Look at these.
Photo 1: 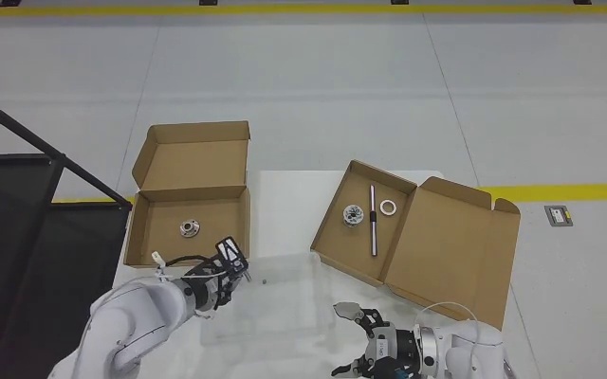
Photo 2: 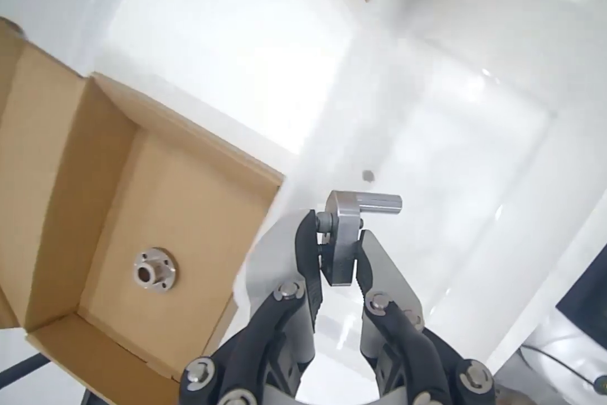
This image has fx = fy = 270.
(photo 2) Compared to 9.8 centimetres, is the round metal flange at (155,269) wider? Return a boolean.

False

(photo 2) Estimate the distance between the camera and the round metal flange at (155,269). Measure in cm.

31.1 centimetres

